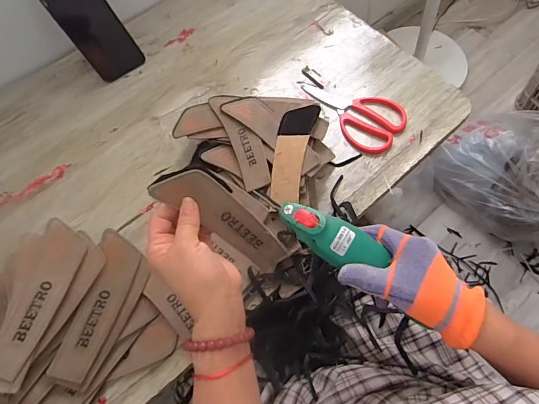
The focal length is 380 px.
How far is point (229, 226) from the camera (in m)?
0.41
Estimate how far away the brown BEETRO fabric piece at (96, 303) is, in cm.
44.3
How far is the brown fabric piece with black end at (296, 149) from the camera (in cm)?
52.4
